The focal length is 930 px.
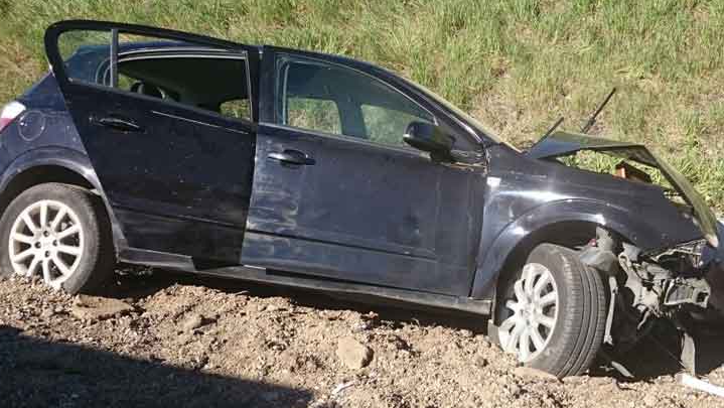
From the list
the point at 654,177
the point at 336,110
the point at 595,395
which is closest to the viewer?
the point at 595,395

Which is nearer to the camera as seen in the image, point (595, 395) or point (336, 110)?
point (595, 395)

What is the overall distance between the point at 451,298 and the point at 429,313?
96 centimetres

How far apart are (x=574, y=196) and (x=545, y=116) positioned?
132 inches

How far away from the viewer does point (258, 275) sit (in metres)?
5.35

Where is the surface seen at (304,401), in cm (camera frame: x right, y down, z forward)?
(-26, 90, 428)

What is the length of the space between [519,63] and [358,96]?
365cm

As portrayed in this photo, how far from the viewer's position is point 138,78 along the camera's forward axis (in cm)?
582

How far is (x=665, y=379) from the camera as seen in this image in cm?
544

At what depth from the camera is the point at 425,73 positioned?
8.84 m

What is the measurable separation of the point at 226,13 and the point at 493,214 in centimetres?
571

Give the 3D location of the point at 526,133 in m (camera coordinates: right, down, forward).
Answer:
(1.46, -0.63, 8.26)

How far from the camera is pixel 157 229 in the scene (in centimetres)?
537

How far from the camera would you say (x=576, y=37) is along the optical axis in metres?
9.15

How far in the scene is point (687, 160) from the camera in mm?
7677

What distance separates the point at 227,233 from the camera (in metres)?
5.33

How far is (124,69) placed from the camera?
5776 millimetres

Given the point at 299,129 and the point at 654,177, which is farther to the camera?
the point at 654,177

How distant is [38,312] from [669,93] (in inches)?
226

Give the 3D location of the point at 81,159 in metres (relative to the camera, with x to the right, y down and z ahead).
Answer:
(-1.61, -0.25, 5.43)

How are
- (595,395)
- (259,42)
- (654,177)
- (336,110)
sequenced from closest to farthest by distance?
1. (595,395)
2. (336,110)
3. (654,177)
4. (259,42)

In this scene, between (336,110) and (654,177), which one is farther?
(654,177)

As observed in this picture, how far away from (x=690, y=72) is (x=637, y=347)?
11.1ft
